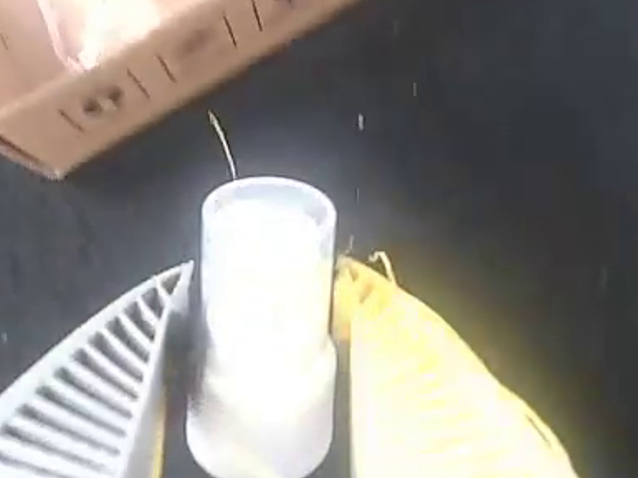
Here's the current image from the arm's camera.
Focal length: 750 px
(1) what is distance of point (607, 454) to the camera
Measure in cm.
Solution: about 22.1 centimetres
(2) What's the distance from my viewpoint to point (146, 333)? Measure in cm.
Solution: about 11.2 centimetres
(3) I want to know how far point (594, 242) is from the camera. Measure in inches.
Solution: about 9.3 inches
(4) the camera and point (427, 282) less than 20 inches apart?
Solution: yes
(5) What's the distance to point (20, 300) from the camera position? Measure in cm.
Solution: about 24.7 centimetres
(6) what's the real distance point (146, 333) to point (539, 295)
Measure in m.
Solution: about 0.152 metres
